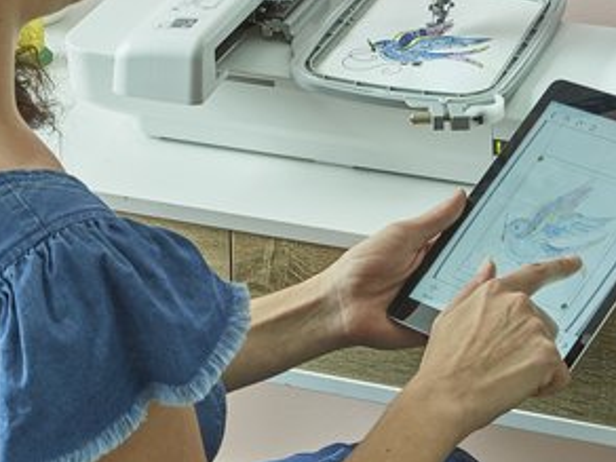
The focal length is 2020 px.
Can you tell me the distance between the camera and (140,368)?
3.66ft

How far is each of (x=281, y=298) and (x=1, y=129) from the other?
1.41ft

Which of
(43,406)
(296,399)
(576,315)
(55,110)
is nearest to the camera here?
(43,406)

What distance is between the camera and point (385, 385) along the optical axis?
1.67 m

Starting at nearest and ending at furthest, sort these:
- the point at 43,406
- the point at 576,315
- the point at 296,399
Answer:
the point at 43,406 < the point at 576,315 < the point at 296,399

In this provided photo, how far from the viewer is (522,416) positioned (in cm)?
164

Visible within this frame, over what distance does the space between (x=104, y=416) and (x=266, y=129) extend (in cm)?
65

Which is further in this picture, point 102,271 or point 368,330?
point 368,330

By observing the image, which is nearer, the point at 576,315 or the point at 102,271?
the point at 102,271

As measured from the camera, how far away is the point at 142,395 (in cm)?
111

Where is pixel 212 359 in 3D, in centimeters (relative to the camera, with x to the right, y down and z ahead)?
(-5, 7, 115)

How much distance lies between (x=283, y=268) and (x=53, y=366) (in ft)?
1.93

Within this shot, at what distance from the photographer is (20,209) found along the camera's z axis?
1.12 meters

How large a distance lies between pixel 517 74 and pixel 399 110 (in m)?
0.10

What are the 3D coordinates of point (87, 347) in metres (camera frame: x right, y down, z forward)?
(-0.12, 0.06, 1.10)

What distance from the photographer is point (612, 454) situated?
7.33 ft

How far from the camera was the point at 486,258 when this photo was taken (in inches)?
61.1

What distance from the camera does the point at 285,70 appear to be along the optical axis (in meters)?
1.72

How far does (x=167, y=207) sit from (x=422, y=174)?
0.71ft

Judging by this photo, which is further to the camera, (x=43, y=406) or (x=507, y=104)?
(x=507, y=104)

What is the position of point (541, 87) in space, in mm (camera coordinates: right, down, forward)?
(195, -120, 1690)

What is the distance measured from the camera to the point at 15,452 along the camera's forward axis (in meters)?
1.08

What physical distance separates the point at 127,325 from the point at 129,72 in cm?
56
